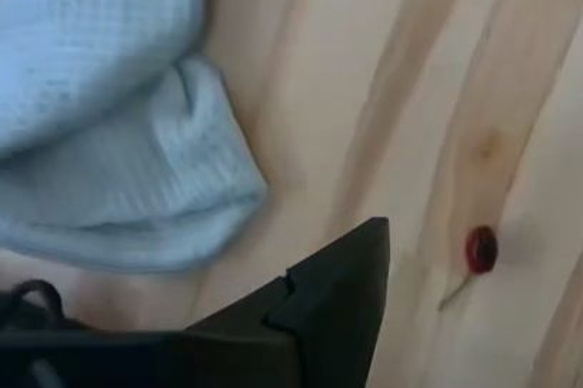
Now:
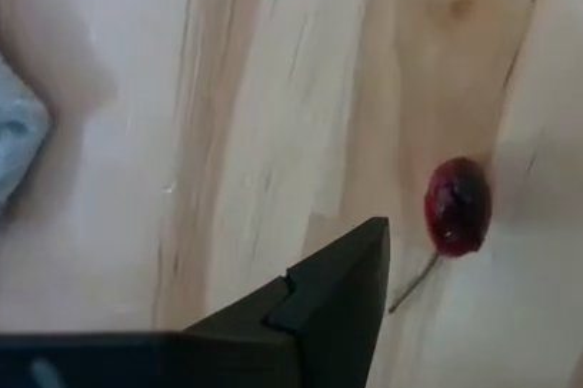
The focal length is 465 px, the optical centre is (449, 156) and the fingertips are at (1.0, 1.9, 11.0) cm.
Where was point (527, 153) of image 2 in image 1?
[518, 224]
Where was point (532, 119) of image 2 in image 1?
[521, 207]
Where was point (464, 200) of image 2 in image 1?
[487, 244]
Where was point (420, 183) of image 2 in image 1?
[460, 238]
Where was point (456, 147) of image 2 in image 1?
[481, 220]
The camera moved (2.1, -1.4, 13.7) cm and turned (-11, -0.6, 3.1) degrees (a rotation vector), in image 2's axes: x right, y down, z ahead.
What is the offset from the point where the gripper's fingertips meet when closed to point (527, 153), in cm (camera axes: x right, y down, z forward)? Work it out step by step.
Match in image 1: (518, 224)
Lens distortion: small
Corrected for the turn = (518, 224) rotated by (11, 0.6, -3.1) degrees = (524, 130)
Disparity in y = 130 - 153 = -23 px
Pixels from centre = 130 - 156 = -26 px
Depth = (focal length * move down - pixels from centre * move ahead) / disparity = (465 * (-1.4) - (-26) * 13.7) / (-23) = (-651 - (-356.2)) / (-23) = -294.8 / (-23) = 12.8 cm
Right of the camera = (x - centre x) * depth / focal length = (527 - 449) * 12.8 / 465 = 2.1 cm
Down from the camera = (y - centre y) * depth / focal length = (153 - 156) * 12.8 / 465 = -0.1 cm
From the fingertips = (right, down, depth) - fingertips = (2.1, -0.1, 12.8) - (1.0, 1.9, 11.0) = (1.1, -2.0, 1.8) cm
Would closing now pinch that exact spot? no
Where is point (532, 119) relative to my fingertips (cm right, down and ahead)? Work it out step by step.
Match in image 1: (521, 207)
Lens distortion: small
Corrected for the turn = (521, 207) rotated by (11, 0.6, -3.1) degrees = (526, 113)
Disparity in x = 526 - 532 = -6 px, too small to triangulate
Depth: about 13.4 cm
Right of the camera = (x - centre x) * depth / focal length = (532 - 449) * 13.4 / 465 = 2.4 cm
Down from the camera = (y - centre y) * depth / focal length = (119 - 156) * 13.4 / 465 = -1.1 cm
From the fingertips = (right, down, depth) - fingertips = (2.4, -1.1, 13.4) - (1.0, 1.9, 11.0) = (1.4, -3.0, 2.4) cm
Would closing now pinch that exact spot? no
